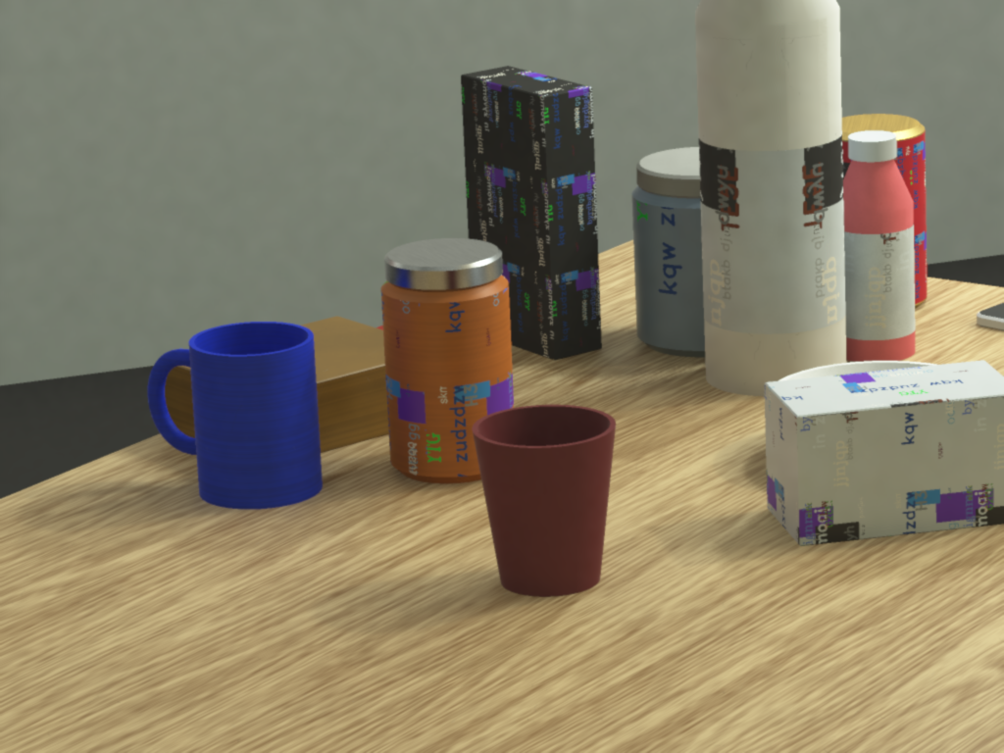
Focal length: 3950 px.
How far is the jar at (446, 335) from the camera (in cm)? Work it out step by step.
True size ≈ 14.3 cm
Opposite edges: (442, 238), (453, 482)
Apparent size = √((453 - 442)² + (482 - 238)²) = 244 px
Distance from the camera = focal length · true size / apparent size = 3950 · 14.3 / 244 = 231.5 cm
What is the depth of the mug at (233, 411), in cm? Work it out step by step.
True size ≈ 11.2 cm
Opposite edges: (228, 325), (239, 508)
Apparent size = √((239 - 228)² + (508 - 325)²) = 183 px
Distance from the camera = focal length · true size / apparent size = 3950 · 11.2 / 183 = 241.7 cm
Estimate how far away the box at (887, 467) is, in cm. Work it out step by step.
True size ≈ 9.7 cm
Opposite edges: (878, 370), (895, 535)
Apparent size = √((895 - 878)² + (535 - 370)²) = 166 px
Distance from the camera = focal length · true size / apparent size = 3950 · 9.7 / 166 = 230.8 cm
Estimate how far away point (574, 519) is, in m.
2.082
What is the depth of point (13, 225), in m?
5.578
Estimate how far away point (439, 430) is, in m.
2.274
